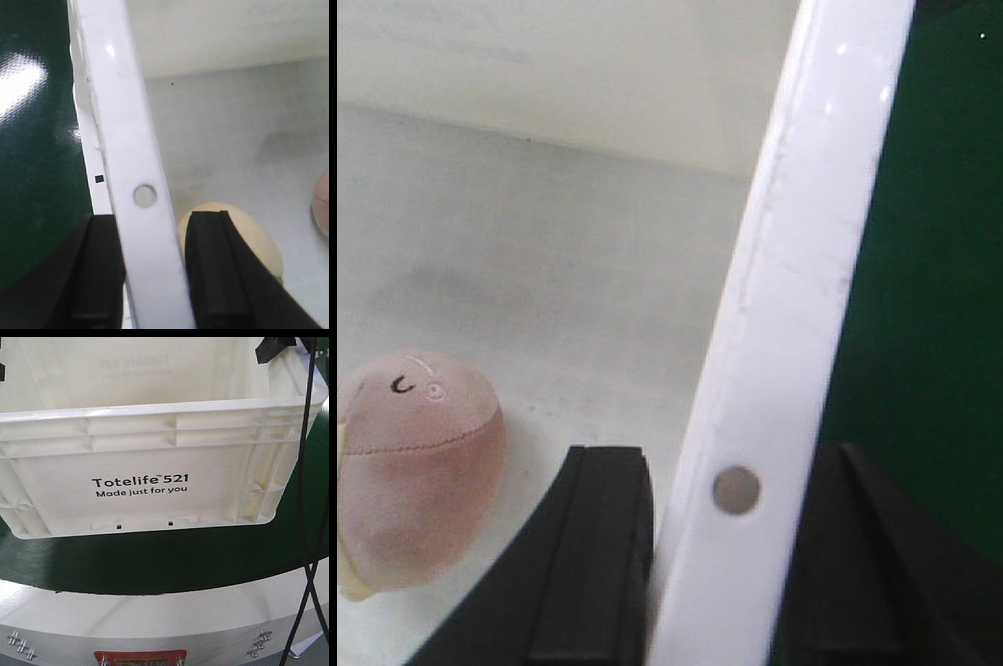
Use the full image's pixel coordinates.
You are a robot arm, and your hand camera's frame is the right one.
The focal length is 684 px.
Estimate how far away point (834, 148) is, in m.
0.106
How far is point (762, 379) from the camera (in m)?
0.096
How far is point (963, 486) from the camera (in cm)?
36.2
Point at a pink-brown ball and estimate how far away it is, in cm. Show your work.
Position in the image: (397, 473)
Edges: (375, 361), (429, 580)
Apparent span = √((429 − 375)² + (580 − 361)²) = 226 px
True span ≈ 8.5 cm
Depth = focal length × true span ÷ apparent span = 684 × 8.5 ÷ 226 = 25.7 cm
